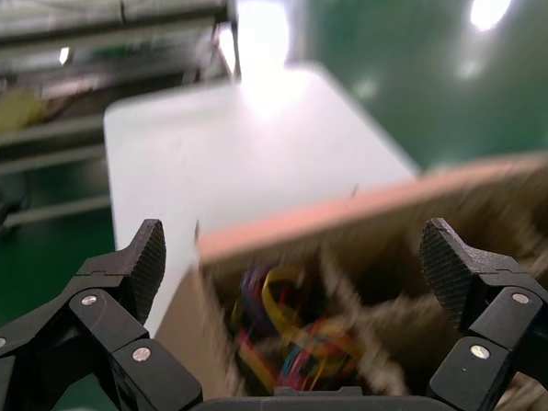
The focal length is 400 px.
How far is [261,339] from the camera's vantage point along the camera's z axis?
0.32 metres

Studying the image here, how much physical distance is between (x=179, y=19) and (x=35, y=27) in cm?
45.7

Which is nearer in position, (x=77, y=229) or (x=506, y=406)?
(x=506, y=406)

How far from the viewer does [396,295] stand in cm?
42.4

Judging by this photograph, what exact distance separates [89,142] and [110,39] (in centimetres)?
42.5

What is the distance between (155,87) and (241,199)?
1.26 metres

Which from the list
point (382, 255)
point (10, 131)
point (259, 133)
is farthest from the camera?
point (10, 131)

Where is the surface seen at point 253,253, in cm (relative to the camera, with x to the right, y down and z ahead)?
(-1.8, 4.1, 34.7)

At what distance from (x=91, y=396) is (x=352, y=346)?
131.8 cm

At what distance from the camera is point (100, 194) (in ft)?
6.54

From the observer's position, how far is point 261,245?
348 mm

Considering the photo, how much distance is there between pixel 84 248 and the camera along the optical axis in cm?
176.1

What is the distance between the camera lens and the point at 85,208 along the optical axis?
6.178 ft

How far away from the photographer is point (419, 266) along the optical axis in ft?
1.22

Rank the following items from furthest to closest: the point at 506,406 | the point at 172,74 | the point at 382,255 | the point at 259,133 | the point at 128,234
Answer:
the point at 172,74 → the point at 259,133 → the point at 128,234 → the point at 382,255 → the point at 506,406

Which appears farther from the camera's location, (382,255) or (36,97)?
(36,97)

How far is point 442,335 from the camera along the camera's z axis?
0.36 meters

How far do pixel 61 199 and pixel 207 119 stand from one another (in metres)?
1.36

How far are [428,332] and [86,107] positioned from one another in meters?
1.73

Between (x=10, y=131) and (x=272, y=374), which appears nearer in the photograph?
(x=272, y=374)

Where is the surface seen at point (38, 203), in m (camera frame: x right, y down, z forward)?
(-1.191, -0.009, 1.985)

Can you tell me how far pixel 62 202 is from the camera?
1.98 m

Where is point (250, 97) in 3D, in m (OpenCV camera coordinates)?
(-0.062, -0.283, 1.048)
